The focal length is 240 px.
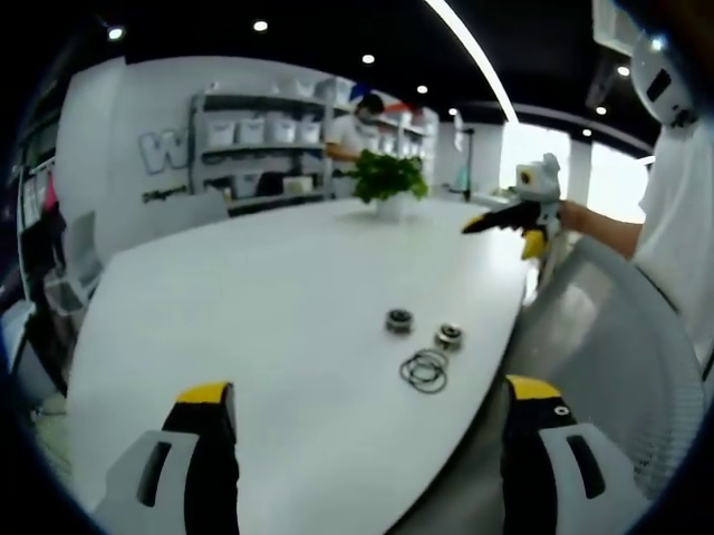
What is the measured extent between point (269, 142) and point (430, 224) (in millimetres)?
1877

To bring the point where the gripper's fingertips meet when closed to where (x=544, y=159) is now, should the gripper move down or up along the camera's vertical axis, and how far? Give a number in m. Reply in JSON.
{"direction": "up", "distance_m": 0.231}

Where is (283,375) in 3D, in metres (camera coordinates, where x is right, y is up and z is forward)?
(-0.091, -0.118, 0.246)

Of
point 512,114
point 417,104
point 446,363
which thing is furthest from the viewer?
point 417,104

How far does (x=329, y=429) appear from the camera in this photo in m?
0.187

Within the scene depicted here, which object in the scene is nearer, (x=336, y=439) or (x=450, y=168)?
(x=336, y=439)

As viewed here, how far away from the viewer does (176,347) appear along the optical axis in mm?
253

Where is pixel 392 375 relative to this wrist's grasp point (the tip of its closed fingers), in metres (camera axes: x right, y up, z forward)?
(0.030, -0.059, 0.140)

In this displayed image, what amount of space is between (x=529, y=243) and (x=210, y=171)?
9.109 ft

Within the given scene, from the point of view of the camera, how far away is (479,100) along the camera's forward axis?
3.313 metres

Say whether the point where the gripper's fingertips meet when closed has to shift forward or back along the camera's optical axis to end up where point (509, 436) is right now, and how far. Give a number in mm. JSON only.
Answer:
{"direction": "back", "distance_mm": 54}

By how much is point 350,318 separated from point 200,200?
117.2 cm

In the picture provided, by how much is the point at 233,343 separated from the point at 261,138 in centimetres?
223.6

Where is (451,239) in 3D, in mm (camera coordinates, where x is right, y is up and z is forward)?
(307, 119, 782)

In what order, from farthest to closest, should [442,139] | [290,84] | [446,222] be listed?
[442,139] → [290,84] → [446,222]

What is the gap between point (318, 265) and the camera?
0.533 metres

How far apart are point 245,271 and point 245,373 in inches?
12.07

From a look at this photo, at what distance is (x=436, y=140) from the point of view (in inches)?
181.45

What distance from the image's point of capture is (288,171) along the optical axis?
2714 mm

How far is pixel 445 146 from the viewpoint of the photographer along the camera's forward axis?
4545mm

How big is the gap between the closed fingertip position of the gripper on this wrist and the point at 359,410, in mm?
124

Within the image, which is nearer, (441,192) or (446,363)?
(446,363)

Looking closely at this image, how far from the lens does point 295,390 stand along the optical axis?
227 mm

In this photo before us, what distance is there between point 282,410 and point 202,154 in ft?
7.429

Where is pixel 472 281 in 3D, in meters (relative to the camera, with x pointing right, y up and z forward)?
(0.243, -0.018, 0.487)

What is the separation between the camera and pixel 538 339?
10.60 inches
